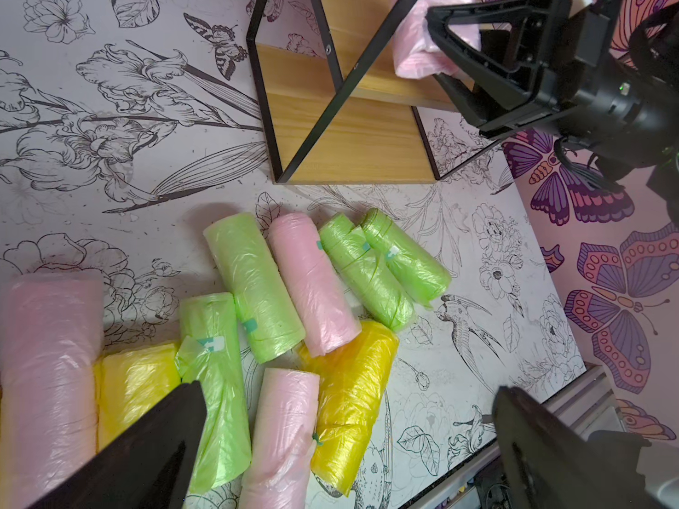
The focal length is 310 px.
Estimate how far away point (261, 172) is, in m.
0.381
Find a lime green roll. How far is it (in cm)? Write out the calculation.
Position in the image: (422, 276)
Edge pixels: (362, 222), (441, 294)
Apparent span = √((441 - 362)² + (294 - 222)²) = 107 px
Physical span ≈ 13.7 cm
Distance from the camera = focal length × physical span / apparent span = 310 × 13.7 / 107 = 39.7 cm
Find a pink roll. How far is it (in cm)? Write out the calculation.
Position in the image: (312, 282)
Edge pixels: (279, 217), (338, 346)
Apparent span = √((338 - 279)² + (346 - 217)²) = 142 px
Physical span ≈ 14.0 cm
Distance from the camera = focal length × physical span / apparent span = 310 × 14.0 / 142 = 30.6 cm
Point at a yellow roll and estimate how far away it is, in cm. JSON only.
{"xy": [352, 369], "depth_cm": 31.1}
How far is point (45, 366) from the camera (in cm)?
20.3
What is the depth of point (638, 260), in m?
0.555
